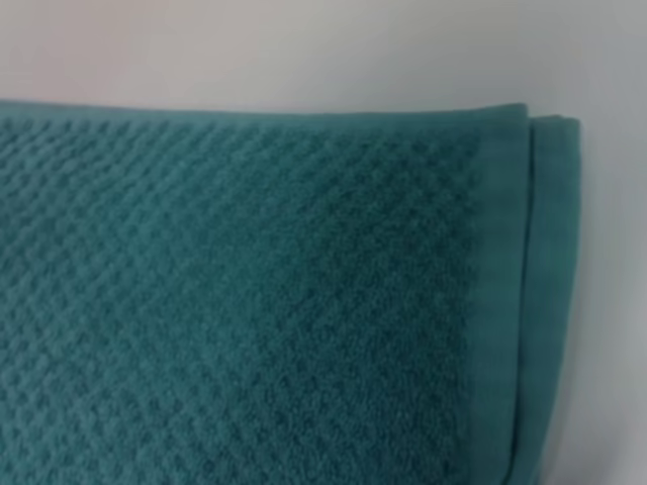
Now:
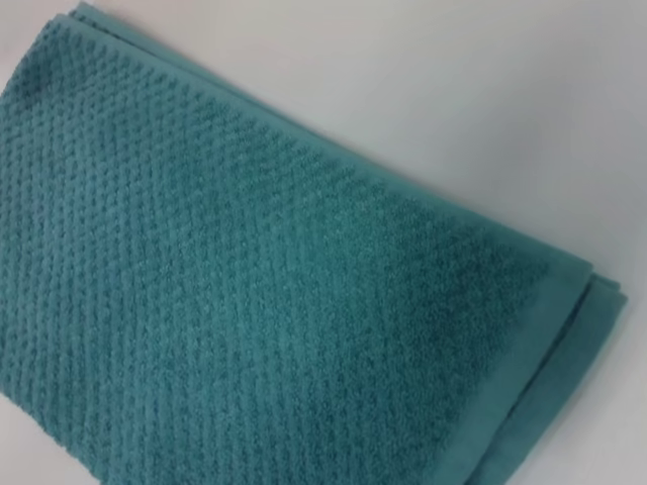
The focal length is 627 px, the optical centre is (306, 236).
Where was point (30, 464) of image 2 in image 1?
out of view
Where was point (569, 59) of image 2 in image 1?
[412, 34]
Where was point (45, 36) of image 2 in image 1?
out of view
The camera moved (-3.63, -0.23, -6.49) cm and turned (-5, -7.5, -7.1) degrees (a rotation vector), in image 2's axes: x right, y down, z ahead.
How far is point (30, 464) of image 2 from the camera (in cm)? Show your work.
Match in image 1: out of view, so can't triangulate
Depth by eye ≈ 27.4 cm
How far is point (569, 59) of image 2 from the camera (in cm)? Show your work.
Match in image 1: (412, 34)
Lens distortion: small
Corrected for the turn = (412, 34) rotated by (5, 7.5, 7.1) degrees = (533, -15)
Parallax in y = -15 − 59 = -74 px
Pixels from centre = -15 − 236 = -251 px
Depth = (focal length × move down − pixels from centre × move ahead) / parallax = (627 × (-0.23) − (-251) × (-6.49)) / (-74) = (-144.21 − 1628.99) / (-74) = -1773.2 / (-74) = 24.0 cm
